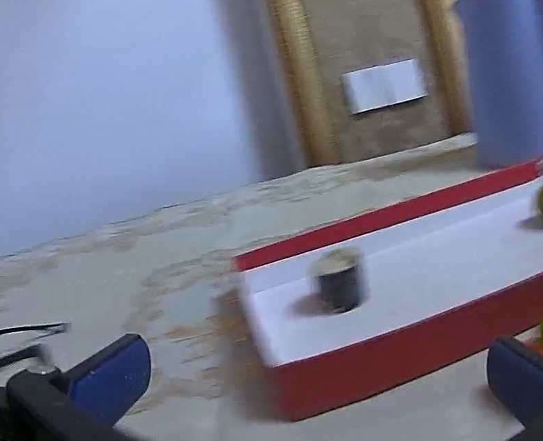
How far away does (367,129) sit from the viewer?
1.098m

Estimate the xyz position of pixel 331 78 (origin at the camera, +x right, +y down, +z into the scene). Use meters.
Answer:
(0.124, -0.302, 1.062)

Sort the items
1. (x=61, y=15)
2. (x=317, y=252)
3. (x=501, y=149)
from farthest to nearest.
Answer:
(x=61, y=15) > (x=501, y=149) > (x=317, y=252)

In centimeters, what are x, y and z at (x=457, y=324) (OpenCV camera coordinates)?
(9.3, 5.3, 24.3)

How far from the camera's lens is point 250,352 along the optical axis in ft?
1.070

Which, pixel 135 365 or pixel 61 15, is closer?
pixel 135 365

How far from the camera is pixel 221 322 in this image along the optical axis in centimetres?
38.4

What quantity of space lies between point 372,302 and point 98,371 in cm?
25.5

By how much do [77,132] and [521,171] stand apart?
90.6cm

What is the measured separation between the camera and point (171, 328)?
0.394 m

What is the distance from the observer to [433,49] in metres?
1.094

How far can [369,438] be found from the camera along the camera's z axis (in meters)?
0.218

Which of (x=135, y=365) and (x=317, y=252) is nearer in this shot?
(x=135, y=365)

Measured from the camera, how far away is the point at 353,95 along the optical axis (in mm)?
1072

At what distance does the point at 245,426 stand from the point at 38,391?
18.3cm

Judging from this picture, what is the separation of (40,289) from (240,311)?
1.076 feet

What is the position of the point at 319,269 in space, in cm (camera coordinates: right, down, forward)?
(3.2, 3.3, 34.8)

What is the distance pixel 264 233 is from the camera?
0.582 m

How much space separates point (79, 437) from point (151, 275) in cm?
47.5

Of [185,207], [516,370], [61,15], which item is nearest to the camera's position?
[516,370]

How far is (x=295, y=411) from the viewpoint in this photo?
24.2 centimetres

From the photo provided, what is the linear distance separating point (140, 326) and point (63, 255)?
1.233 ft

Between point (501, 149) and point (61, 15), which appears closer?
point (501, 149)
